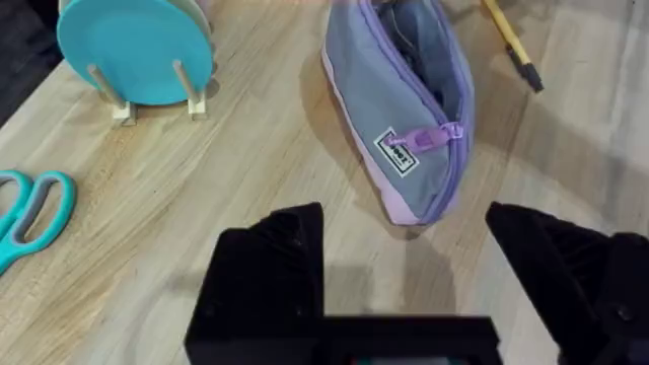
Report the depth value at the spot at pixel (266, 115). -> It's roughly 0.371 meters from the lens.
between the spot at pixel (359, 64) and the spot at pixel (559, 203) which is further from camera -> The spot at pixel (559, 203) is the farther one.
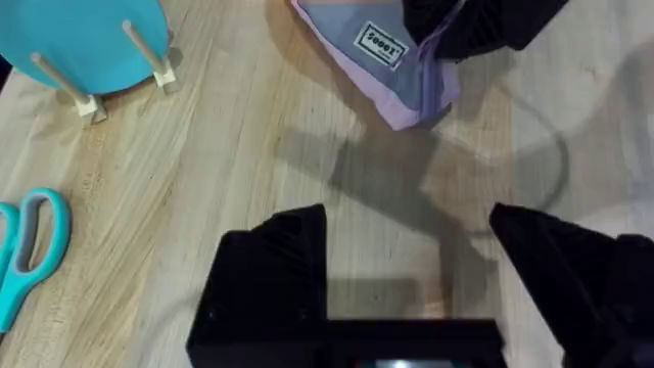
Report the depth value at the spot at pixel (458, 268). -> It's roughly 0.280 meters from the lens.
